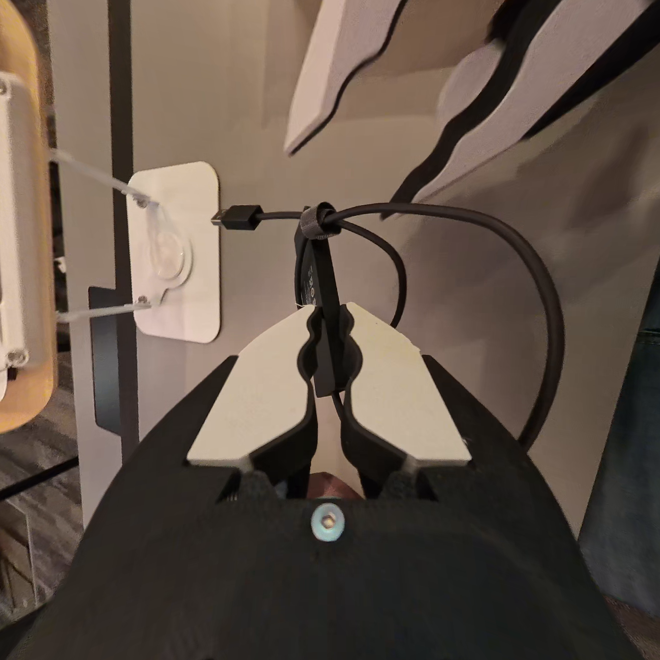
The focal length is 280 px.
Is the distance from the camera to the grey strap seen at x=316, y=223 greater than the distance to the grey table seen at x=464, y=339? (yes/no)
No.
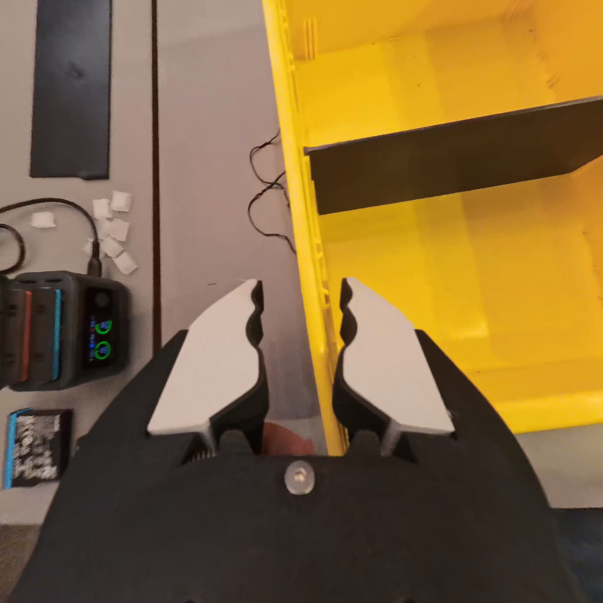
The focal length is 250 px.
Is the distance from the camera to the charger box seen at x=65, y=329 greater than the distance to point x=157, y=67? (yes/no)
No.
